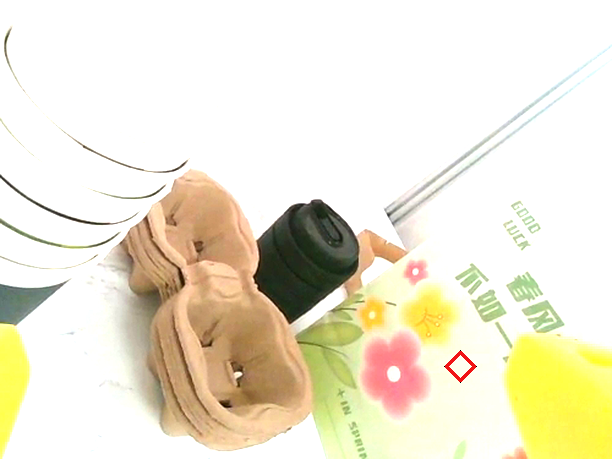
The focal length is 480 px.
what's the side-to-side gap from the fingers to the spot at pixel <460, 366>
right by 5 inches
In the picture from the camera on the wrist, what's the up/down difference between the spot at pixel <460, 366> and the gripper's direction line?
down by 8 inches
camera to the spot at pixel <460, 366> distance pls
approx. 13 inches
